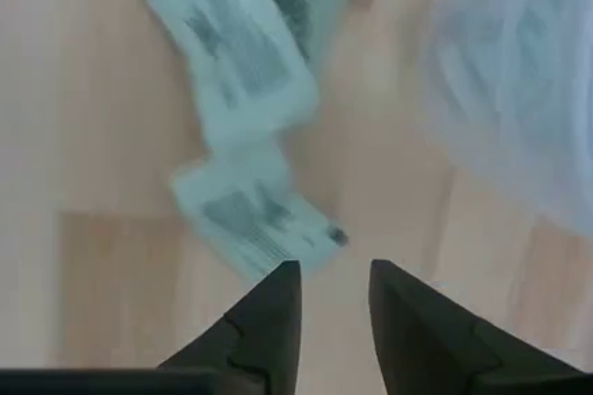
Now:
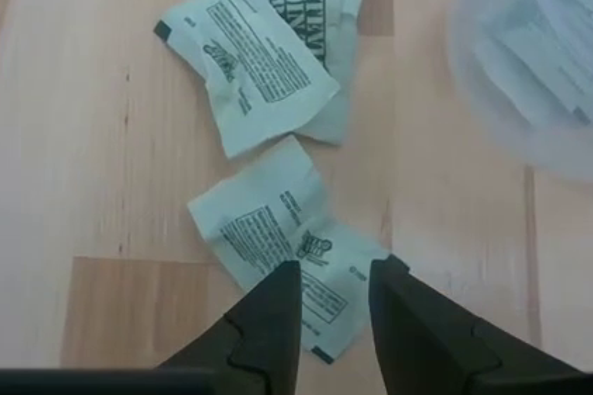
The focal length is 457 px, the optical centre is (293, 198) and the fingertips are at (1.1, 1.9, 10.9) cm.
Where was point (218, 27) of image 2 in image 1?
out of view
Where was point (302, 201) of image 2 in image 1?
[272, 186]
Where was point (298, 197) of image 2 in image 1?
[269, 184]
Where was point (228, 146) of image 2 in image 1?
[209, 132]
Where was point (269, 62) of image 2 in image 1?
[251, 45]
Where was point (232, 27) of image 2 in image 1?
out of view
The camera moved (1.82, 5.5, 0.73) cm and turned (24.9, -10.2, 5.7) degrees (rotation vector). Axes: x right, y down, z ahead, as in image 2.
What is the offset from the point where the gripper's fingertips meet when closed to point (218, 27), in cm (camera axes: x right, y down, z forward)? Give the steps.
Same point in image 1: out of view, so can't triangulate
Estimated depth: about 13.8 cm
Right of the camera = (x - centre x) * depth / focal length = (218 - 293) * 13.8 / 457 = -2.3 cm
Down from the camera = (y - centre y) * depth / focal length = (27 - 198) * 13.8 / 457 = -5.2 cm
Offset = (right, down, depth) - fingertips = (-2.3, -5.2, 13.8) - (1.1, 1.9, 10.9) = (-3.4, -7.1, 2.9) cm
Is that point where the fingertips would close? no
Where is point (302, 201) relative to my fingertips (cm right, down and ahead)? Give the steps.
Same point in image 1: (272, 186)
Lens distortion: small
With the camera's turn undone = (272, 186) rotated by (-24.9, 10.2, -5.7) degrees = (366, 395)
Parallax in y = 395 - 201 = 194 px
Pixels from centre = 395 - 198 = 197 px
Depth = (focal length * move down - pixels from centre * move ahead) / parallax = (457 * 5.5 - 197 * 0.73) / 194 = (2513.5 - 143.81) / 194 = 2369.69 / 194 = 12.2 cm
Right of the camera = (x - centre x) * depth / focal length = (302 - 293) * 12.2 / 457 = 0.2 cm
Down from the camera = (y - centre y) * depth / focal length = (201 - 198) * 12.2 / 457 = 0.1 cm
Offset = (right, down, depth) - fingertips = (0.2, 0.1, 12.2) - (1.1, 1.9, 10.9) = (-0.9, -1.8, 1.3) cm
Is that point where the fingertips would close? no
